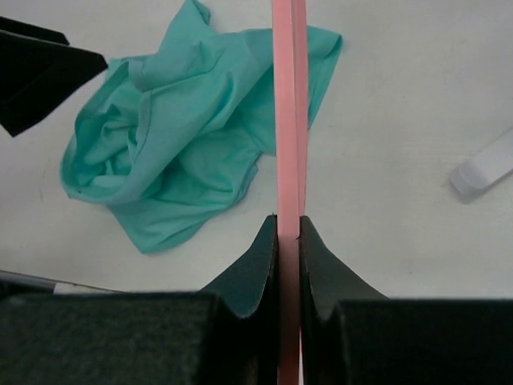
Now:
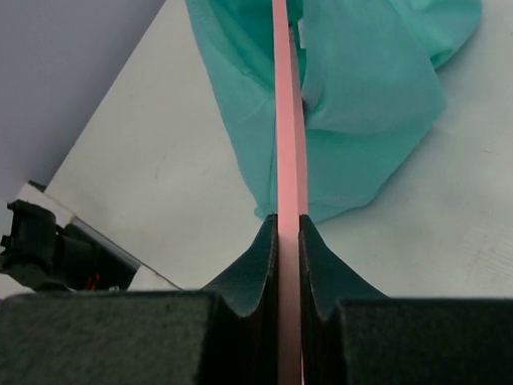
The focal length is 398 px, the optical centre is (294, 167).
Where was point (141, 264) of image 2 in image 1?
[57, 282]
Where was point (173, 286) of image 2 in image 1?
[94, 289]
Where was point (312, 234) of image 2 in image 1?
on the gripper
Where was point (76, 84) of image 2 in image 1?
out of view
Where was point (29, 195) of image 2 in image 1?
out of view
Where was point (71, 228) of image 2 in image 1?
out of view
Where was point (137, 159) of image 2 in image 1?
[16, 186]
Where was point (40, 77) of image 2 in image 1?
out of view
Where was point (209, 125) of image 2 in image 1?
hidden
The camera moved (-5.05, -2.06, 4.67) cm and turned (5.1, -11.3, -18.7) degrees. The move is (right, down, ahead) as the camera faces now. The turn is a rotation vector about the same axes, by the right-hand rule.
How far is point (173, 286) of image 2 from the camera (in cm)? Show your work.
Match in image 1: (94, 289)
Lens distortion: small
Without the rotation = (94, 289) rotated by (-5.1, 11.3, 18.7) degrees = (149, 261)
Shift in y = 261 − 286 = -25 px
Pixels from centre = 261 − 167 = 94 px
Depth = (focal length × move down − pixels from centre × move ahead) / shift = (398 × (-2.06) − 94 × 4.67) / (-25) = (-819.88 − 438.98) / (-25) = -1258.86 / (-25) = 50.4 cm
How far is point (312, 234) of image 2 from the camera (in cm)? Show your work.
Match in image 1: it moves with the camera, so can't triangulate
Estimated depth ≈ 12.4 cm
